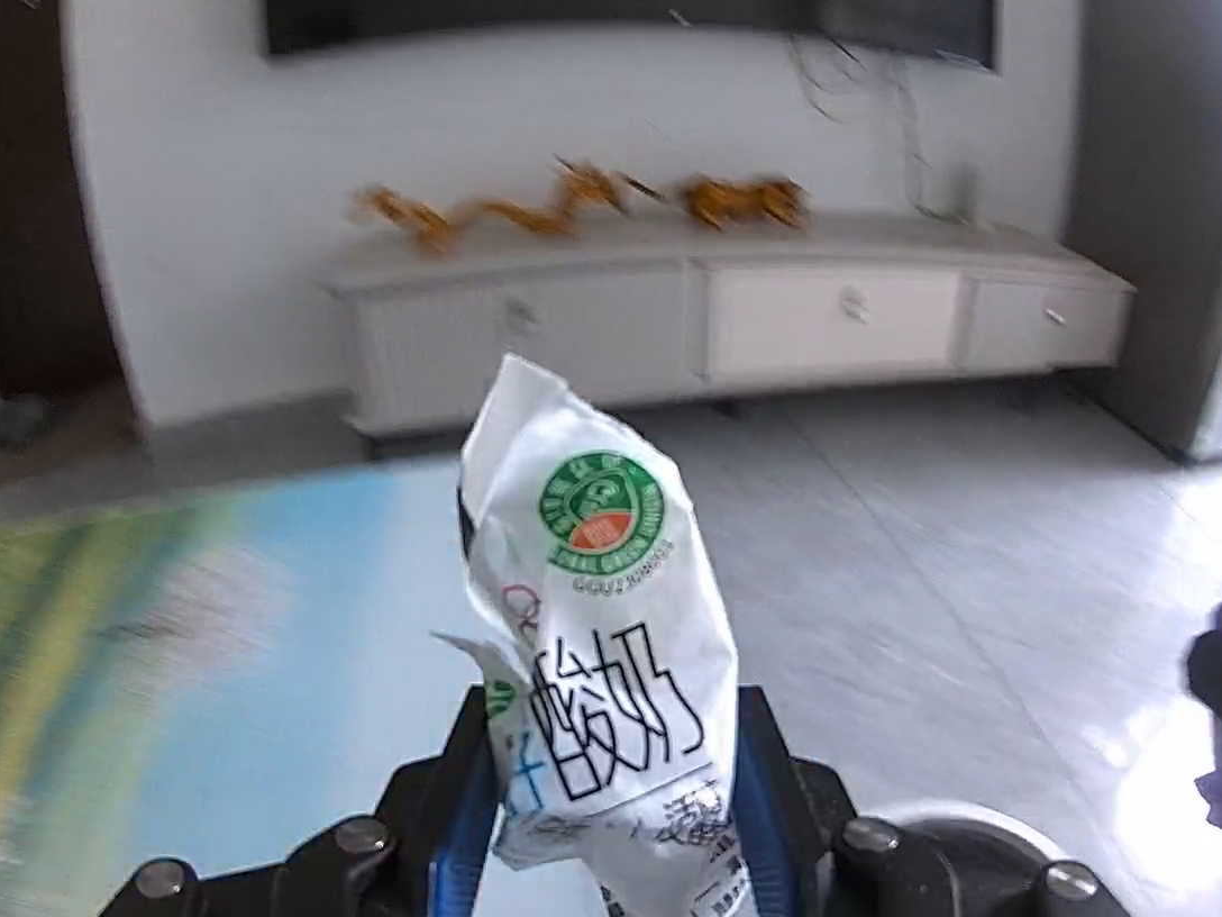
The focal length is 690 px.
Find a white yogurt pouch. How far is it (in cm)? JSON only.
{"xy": [611, 666], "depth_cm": 9.0}
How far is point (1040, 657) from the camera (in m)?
0.865
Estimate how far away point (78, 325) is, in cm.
165.8
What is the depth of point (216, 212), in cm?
113.0
